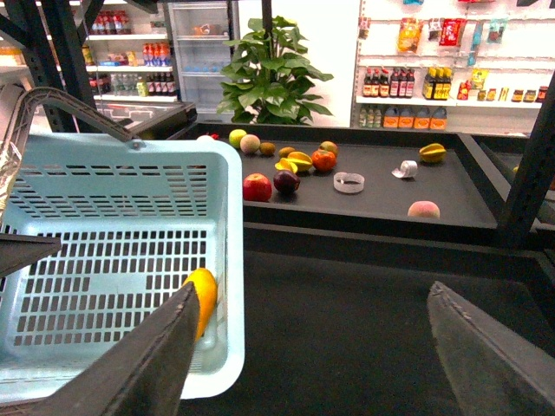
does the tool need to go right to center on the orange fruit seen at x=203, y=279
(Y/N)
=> N
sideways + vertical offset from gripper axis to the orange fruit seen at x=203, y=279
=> 12.2 cm left, 28.0 cm down
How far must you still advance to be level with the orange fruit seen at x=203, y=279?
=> ~32.4 cm
